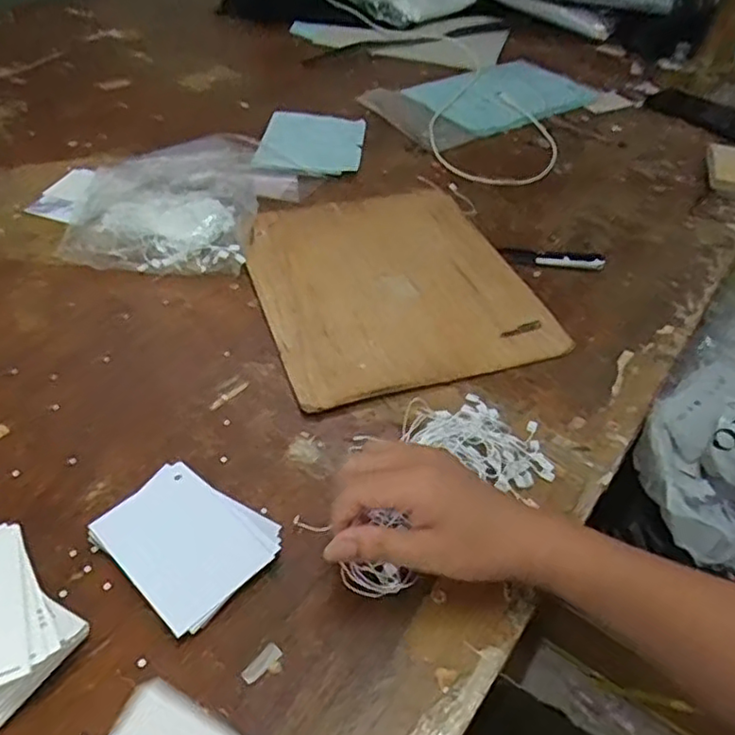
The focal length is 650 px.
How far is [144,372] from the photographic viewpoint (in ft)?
1.699

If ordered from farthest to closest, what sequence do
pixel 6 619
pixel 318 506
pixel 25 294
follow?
pixel 25 294, pixel 318 506, pixel 6 619

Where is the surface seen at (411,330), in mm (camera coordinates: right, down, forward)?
(38, -32, 560)

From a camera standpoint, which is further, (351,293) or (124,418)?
(351,293)

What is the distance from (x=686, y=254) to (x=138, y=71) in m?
0.745

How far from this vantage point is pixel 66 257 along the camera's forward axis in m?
0.605

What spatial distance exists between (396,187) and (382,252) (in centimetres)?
13.5

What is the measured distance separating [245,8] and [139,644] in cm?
101.5

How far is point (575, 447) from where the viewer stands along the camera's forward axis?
1.607 feet

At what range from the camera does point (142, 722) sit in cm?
23.6

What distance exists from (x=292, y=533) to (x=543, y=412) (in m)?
0.219

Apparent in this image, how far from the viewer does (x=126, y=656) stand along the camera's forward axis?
1.199ft

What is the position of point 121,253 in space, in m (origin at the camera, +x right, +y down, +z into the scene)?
(-0.232, -0.107, 0.610)

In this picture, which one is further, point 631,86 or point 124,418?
point 631,86

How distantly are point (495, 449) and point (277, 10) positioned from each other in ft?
2.945

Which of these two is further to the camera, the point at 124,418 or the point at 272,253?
the point at 272,253

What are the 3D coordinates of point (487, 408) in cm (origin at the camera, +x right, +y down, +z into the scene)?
(9.4, 3.2, 50.6)

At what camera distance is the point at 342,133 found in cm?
80.0

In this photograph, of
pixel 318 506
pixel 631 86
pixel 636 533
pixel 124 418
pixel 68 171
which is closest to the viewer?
pixel 318 506

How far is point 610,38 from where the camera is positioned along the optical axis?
102.1 cm

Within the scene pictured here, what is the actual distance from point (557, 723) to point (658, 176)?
630 millimetres

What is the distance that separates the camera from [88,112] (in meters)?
0.811

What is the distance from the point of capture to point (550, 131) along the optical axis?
0.836 metres
